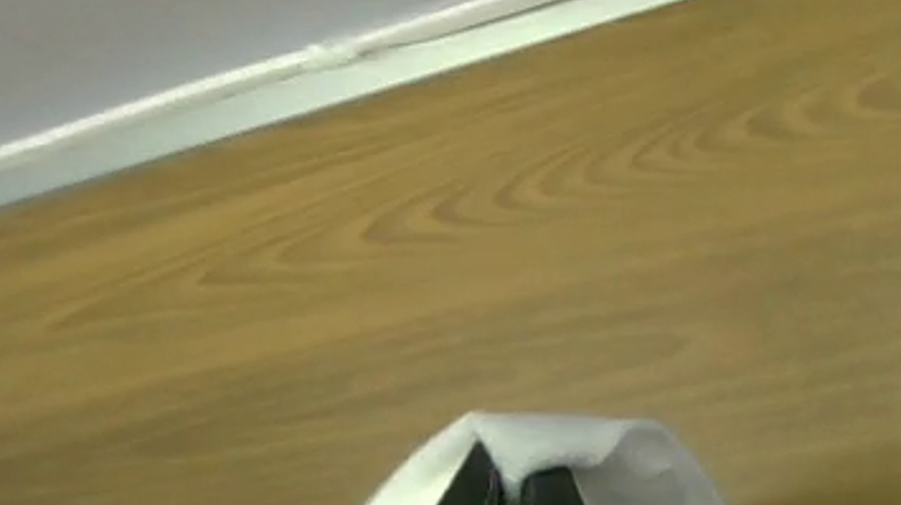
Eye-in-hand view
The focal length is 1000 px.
> State whether the white cloth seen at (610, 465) appears left or right of the gripper. Tell me briefly.
The white cloth lies to the gripper's right.
